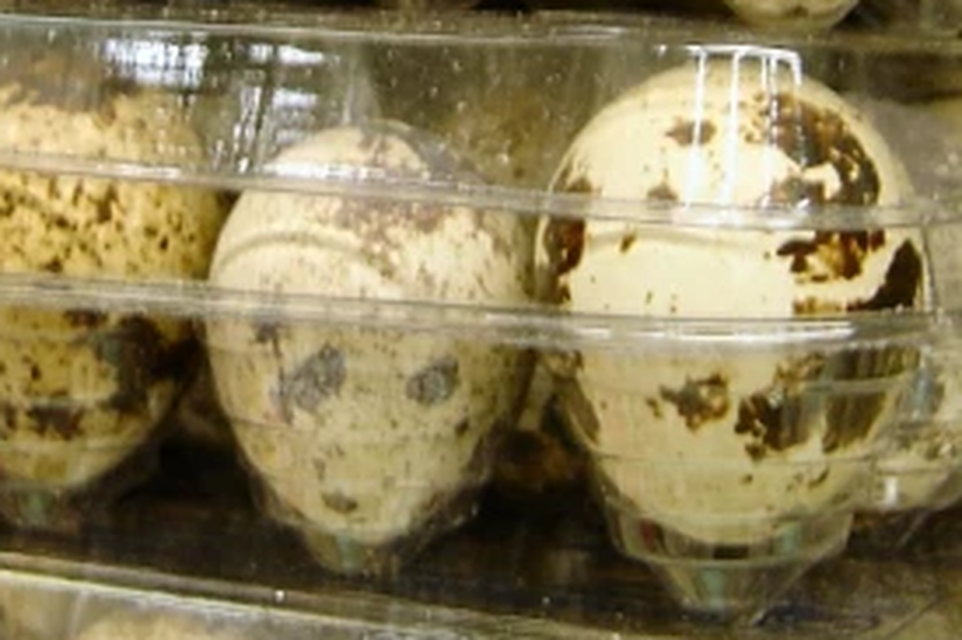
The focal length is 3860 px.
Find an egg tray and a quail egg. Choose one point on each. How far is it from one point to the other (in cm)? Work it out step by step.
Egg tray: pixel (645, 187), depth ~ 27.0 cm
Quail egg: pixel (673, 271), depth ~ 26.8 cm
Offset across the image ~ 0.6 cm
Depth offset = 27.0 - 26.8 = 0.2 cm
Distance = sqrt(offset across the image**2 + depth offset**2) = sqrt(0.6**2 + 0.2**2) = 0.6 cm
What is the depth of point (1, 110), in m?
0.301
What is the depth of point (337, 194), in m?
0.283
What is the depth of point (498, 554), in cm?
29.7
